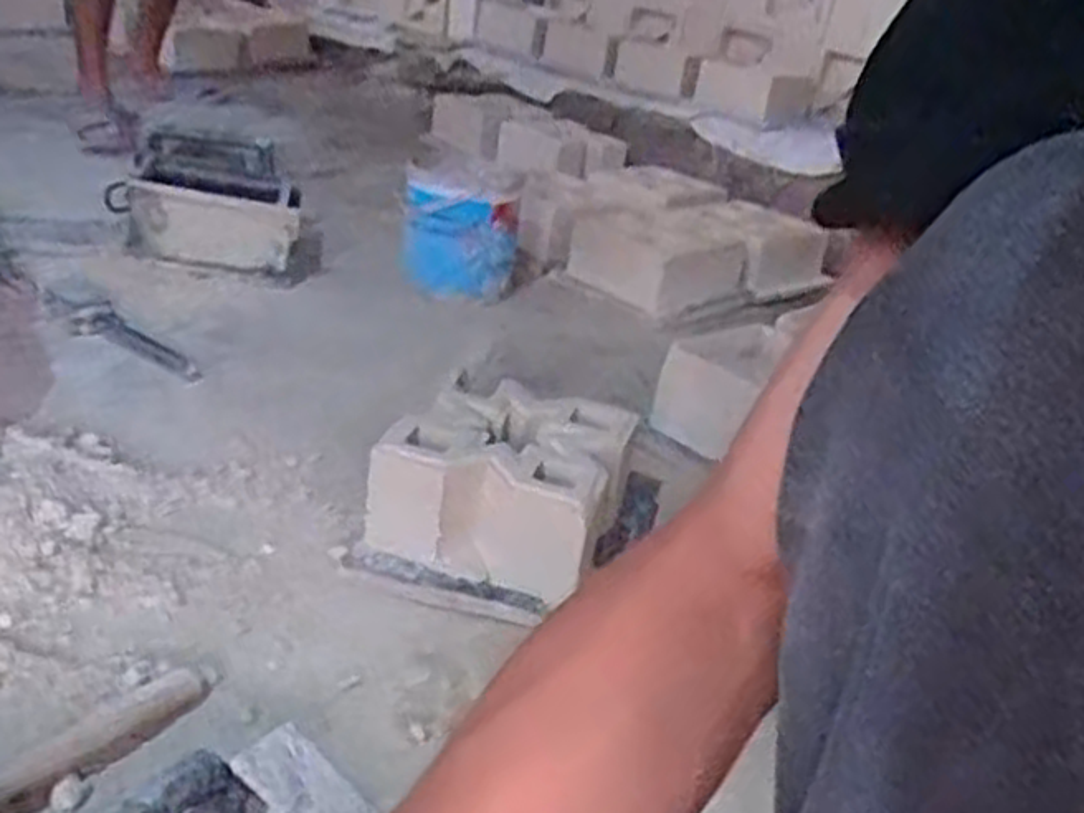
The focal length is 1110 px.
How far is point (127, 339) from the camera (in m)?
1.29
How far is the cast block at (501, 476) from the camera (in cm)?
104.6
